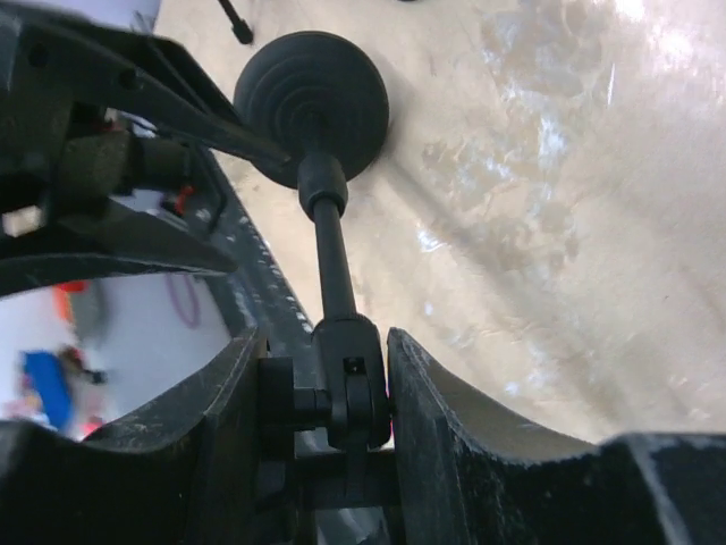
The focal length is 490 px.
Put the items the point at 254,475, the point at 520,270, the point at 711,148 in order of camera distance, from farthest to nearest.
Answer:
the point at 520,270, the point at 711,148, the point at 254,475

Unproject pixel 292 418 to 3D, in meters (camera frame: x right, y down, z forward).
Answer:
(-0.018, 0.037, 0.125)

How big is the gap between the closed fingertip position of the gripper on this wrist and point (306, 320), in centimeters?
29.4

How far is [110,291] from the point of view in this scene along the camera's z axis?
0.801 meters

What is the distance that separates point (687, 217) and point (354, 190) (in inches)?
8.94

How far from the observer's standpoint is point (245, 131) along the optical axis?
214 mm

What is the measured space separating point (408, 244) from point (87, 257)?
214 millimetres

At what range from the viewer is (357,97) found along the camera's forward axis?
31.3cm

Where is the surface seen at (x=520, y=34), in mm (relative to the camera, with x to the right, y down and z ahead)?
(91, -139, 294)

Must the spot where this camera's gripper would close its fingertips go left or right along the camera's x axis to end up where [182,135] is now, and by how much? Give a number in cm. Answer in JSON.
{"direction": "left", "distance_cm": 6.3}

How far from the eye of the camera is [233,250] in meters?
0.522

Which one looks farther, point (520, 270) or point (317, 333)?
point (520, 270)

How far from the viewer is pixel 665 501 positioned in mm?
32

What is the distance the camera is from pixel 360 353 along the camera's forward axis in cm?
13.8

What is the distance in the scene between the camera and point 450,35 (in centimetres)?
32.8

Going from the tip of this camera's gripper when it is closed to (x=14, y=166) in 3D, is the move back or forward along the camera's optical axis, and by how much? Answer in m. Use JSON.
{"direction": "forward", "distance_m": 0.027}

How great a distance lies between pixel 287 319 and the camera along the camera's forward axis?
1.493ft

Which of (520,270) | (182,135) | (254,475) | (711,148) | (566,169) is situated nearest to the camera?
(254,475)

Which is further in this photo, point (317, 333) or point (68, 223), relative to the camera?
point (68, 223)

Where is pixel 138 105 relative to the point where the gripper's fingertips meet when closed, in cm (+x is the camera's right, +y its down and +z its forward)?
(-7.4, -9.1, 3.4)

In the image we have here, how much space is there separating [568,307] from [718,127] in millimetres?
107

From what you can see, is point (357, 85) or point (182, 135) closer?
point (182, 135)

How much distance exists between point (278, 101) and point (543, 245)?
177mm

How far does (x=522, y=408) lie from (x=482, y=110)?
0.600 ft

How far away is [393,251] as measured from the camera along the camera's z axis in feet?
1.205

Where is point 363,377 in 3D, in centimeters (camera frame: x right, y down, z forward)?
(0.0, 2.8, 13.3)

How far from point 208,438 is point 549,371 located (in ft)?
0.832
